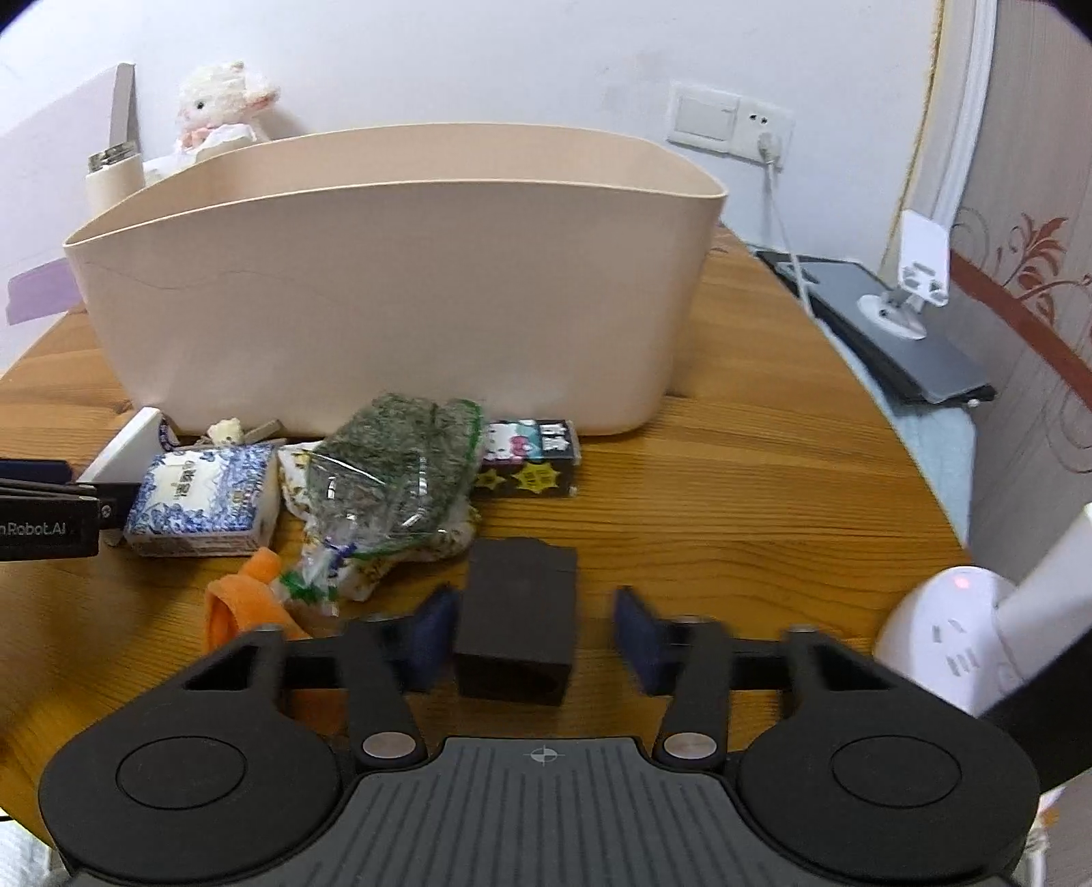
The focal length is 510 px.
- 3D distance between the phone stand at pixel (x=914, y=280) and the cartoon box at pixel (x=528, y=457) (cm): 51
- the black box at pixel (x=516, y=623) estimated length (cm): 5
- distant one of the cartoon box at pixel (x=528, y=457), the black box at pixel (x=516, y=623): cartoon box
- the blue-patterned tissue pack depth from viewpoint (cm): 16
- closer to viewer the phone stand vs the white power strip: white power strip
